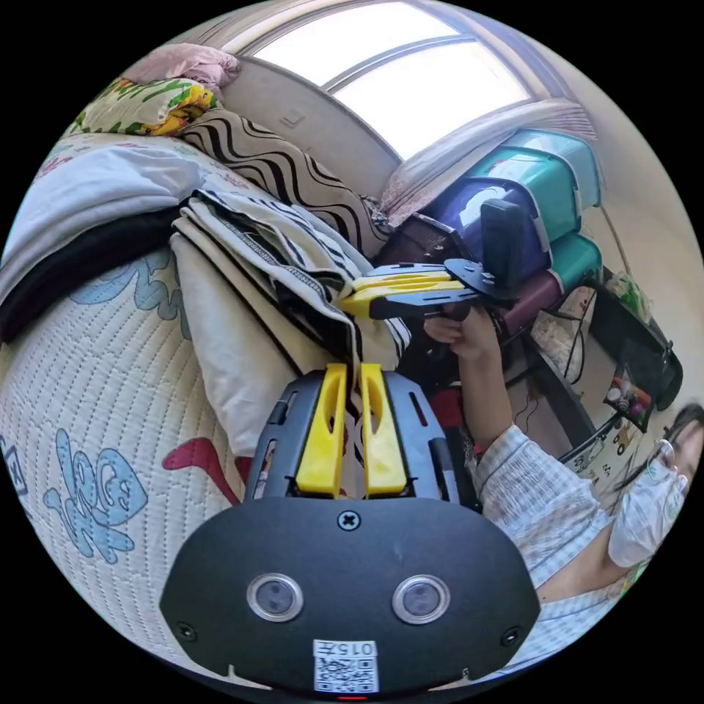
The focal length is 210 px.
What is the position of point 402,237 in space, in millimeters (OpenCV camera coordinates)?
(197, -512, 776)

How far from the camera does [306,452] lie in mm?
70

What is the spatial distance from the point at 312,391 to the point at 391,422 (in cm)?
3.9

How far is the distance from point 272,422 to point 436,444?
0.220ft

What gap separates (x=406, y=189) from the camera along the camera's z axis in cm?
81.2

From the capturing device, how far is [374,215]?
29.79 inches

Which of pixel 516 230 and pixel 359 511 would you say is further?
pixel 516 230

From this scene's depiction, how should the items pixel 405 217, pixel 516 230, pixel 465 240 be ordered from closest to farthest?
pixel 516 230, pixel 465 240, pixel 405 217

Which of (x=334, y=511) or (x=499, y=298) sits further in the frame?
(x=499, y=298)

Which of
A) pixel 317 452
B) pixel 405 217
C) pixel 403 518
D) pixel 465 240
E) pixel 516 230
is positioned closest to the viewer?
pixel 403 518

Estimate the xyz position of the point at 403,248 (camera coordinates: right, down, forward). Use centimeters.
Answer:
(18.9, -43.4, 73.8)

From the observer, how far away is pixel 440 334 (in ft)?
0.67

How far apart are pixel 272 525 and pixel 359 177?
4.451 feet

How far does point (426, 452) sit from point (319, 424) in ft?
0.14

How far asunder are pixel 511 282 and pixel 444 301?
0.09 m

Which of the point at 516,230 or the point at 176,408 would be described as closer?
the point at 176,408

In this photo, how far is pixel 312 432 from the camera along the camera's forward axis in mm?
77

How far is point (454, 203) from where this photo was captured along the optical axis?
0.70 m

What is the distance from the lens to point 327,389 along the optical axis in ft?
0.32

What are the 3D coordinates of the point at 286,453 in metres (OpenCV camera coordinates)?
(-0.025, 0.035, 0.068)

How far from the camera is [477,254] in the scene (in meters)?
0.59

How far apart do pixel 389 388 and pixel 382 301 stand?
0.07 m

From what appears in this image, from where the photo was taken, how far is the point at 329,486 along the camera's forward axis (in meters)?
0.06
